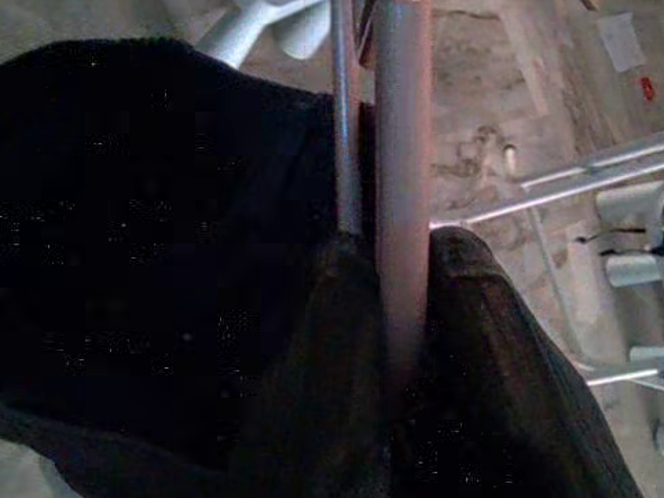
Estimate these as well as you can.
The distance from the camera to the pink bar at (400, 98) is 6.7 centimetres.
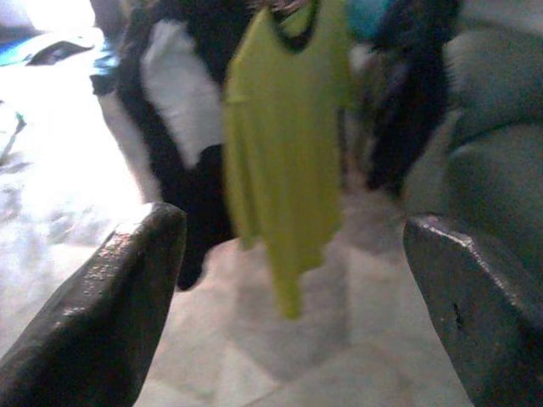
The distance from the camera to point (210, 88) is 39.2 centimetres.
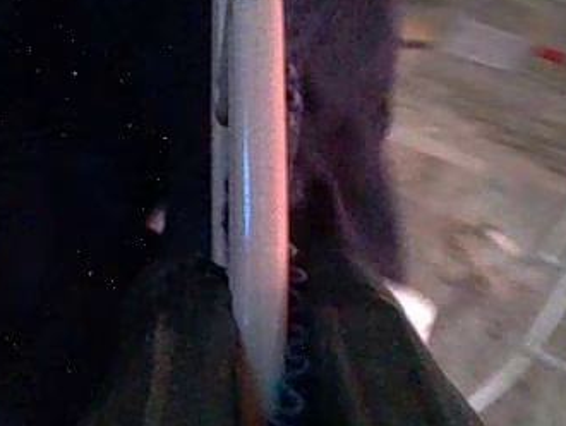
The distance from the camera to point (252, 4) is 7.5 centimetres.
